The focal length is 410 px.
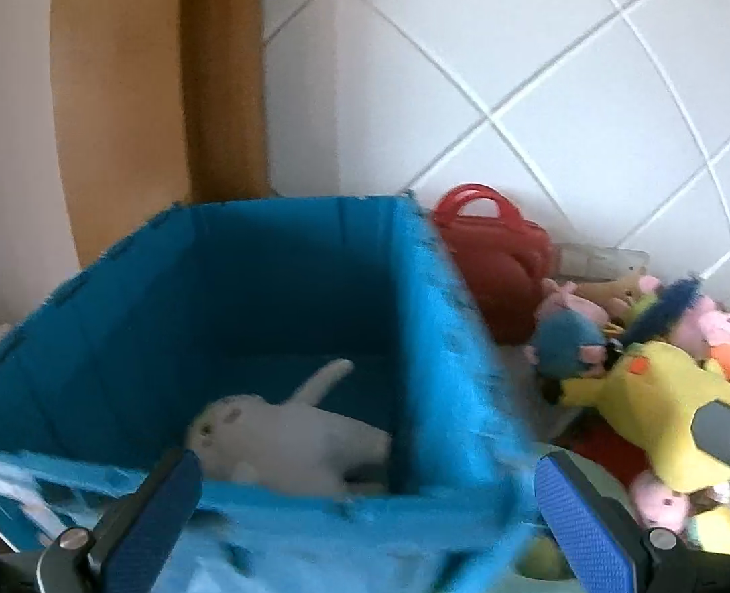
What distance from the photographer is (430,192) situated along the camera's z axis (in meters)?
0.807

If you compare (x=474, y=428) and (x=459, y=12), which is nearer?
(x=474, y=428)

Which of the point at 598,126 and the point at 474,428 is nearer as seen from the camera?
the point at 474,428

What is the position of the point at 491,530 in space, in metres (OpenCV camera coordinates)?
(0.060, 0.107, 0.163)

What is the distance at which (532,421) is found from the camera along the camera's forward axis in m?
0.577

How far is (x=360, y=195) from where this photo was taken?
0.813 m

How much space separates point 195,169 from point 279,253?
22.0 cm

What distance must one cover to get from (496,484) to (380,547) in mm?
61

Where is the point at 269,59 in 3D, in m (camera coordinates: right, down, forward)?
(-0.184, -0.464, 0.693)

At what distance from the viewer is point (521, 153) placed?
0.760 m

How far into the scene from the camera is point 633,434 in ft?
1.237

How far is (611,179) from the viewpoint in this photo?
0.765 metres

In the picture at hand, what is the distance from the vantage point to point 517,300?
0.717 meters

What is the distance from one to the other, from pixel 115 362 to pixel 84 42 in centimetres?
60.5

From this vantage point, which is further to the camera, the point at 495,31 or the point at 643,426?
the point at 495,31

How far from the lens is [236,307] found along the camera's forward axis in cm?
72.0

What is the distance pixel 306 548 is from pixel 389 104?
751mm

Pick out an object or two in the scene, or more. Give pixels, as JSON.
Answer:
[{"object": "blue bin", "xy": [259, 551]}]
